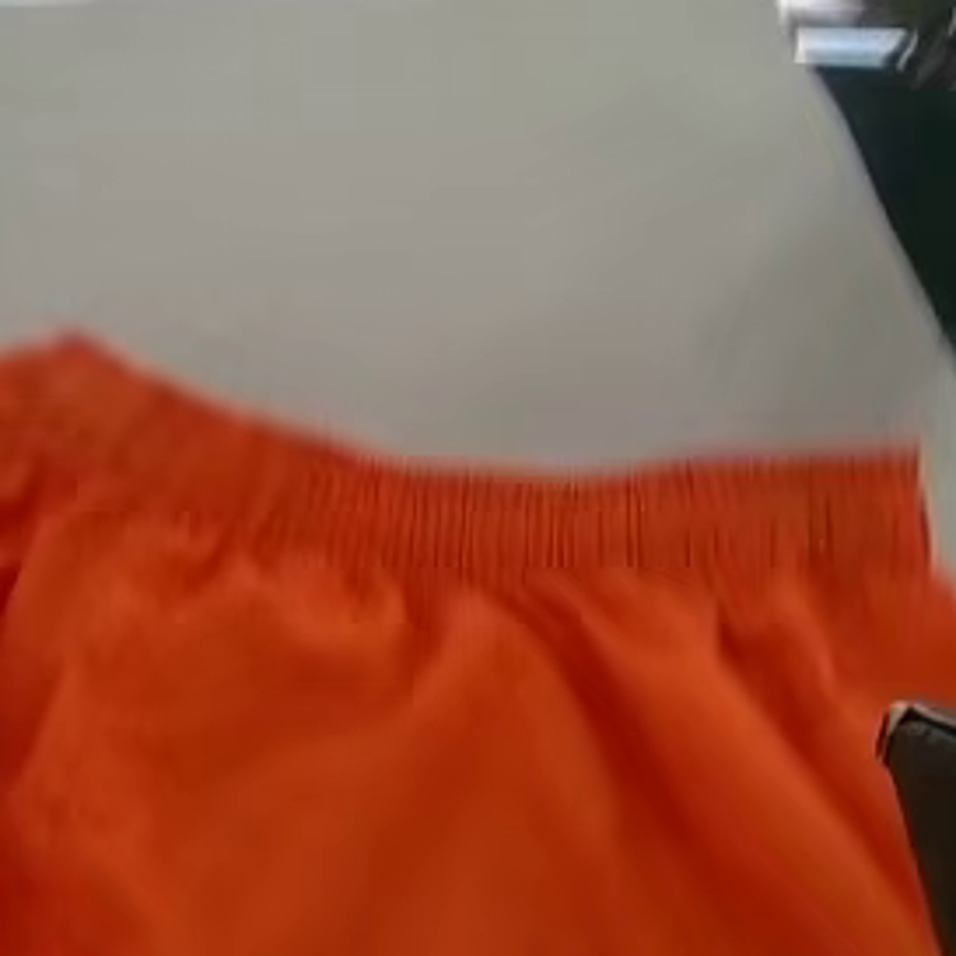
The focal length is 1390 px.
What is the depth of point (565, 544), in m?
0.27
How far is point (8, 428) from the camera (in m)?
0.33
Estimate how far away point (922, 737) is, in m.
0.10
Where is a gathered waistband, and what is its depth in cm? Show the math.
Location: (110, 425)
Opposite edges: (21, 425), (927, 546)
Size in pixels = sqrt((927 - 21)**2 + (546 - 425)**2) = 914 px
Physical size ~ 19.8 cm
Depth = focal length * physical size / size in pixels = 1390 * 19.8 / 914 = 30.1 cm
